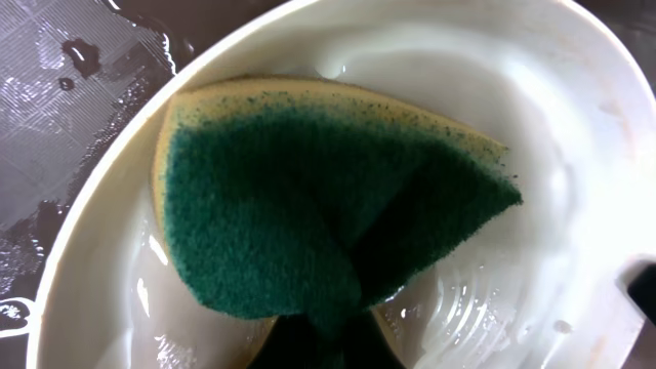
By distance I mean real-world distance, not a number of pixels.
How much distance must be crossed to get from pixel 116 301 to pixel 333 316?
5.9 centimetres

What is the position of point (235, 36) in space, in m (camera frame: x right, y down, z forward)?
(-0.021, -0.034, 0.075)

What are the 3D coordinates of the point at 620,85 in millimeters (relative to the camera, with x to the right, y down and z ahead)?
(98, -33, 110)

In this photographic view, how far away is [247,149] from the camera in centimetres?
8.0

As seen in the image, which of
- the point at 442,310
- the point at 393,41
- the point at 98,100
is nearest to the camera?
the point at 98,100

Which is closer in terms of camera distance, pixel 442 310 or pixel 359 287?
pixel 359 287

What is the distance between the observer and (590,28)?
100mm

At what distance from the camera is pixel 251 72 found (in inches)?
3.25

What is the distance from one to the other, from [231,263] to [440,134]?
2.67 inches

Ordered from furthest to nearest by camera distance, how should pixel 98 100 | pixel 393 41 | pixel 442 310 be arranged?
1. pixel 442 310
2. pixel 393 41
3. pixel 98 100

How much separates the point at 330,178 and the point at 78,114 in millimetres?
58

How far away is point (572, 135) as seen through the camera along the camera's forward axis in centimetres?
11.6

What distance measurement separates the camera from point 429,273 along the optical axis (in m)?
0.11

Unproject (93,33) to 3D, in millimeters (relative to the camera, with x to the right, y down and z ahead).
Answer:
(-48, -31, 67)

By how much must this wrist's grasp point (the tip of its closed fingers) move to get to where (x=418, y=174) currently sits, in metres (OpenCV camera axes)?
(0.027, -0.037, 0.001)

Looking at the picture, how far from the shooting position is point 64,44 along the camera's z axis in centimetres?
6.6

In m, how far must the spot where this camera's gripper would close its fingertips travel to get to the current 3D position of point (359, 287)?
0.01

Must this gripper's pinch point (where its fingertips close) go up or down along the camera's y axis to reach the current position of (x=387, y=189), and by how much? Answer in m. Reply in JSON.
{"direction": "up", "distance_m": 0.033}

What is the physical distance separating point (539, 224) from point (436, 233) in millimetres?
47

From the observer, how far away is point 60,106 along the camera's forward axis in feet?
0.22

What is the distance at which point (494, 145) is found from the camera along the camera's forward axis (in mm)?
107

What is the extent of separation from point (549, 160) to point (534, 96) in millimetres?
24

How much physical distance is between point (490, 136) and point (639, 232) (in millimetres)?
75

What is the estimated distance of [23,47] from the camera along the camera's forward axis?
6.4 centimetres

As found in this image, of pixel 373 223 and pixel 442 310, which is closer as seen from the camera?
pixel 373 223

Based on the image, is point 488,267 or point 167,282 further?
point 488,267

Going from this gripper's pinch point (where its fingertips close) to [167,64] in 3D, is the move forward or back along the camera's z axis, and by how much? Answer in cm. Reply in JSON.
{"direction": "back", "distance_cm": 2.3}
